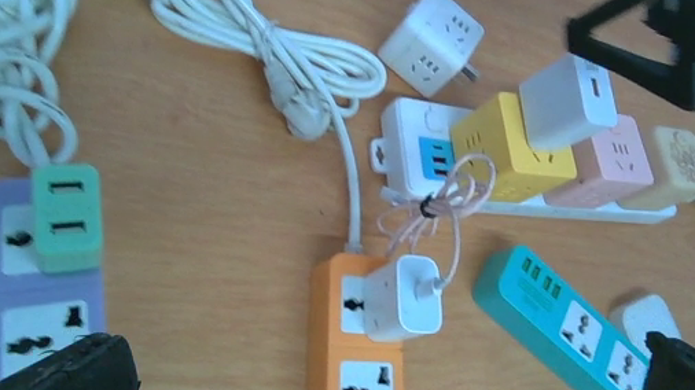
Q: Which way does the socket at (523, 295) travel if it's shoved inward, toward the photo's middle, right or left?
A. right
B. left
A: B.
Q: A tray lid slides in from the camera's right side. Which is hidden first: the beige cube at (681, 176) or the socket?
A. the beige cube
B. the socket
A: A.
Q: If the robot must leave behind whichever item appears nearer the top of the photo, which of the beige cube at (681, 176) or the socket does it take?
A. the socket
B. the beige cube
A: A.
